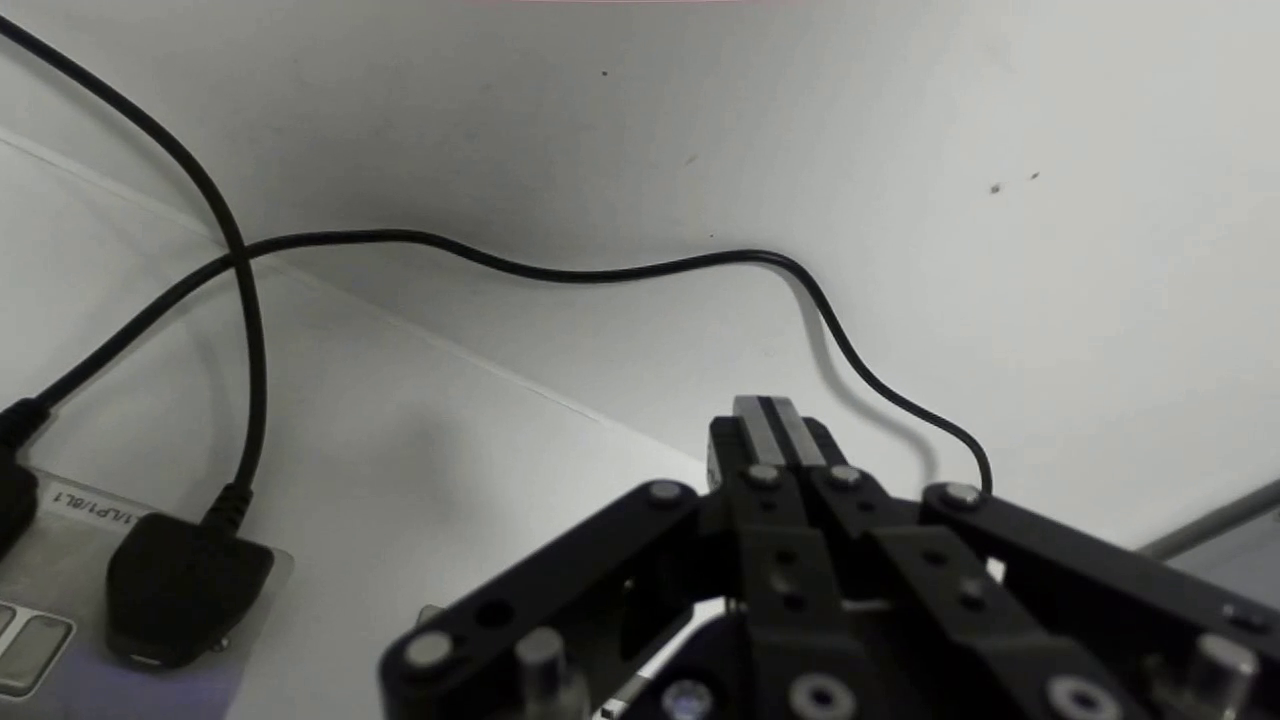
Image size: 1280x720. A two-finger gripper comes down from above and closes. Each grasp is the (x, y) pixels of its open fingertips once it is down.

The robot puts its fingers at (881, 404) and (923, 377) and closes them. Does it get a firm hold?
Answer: Yes

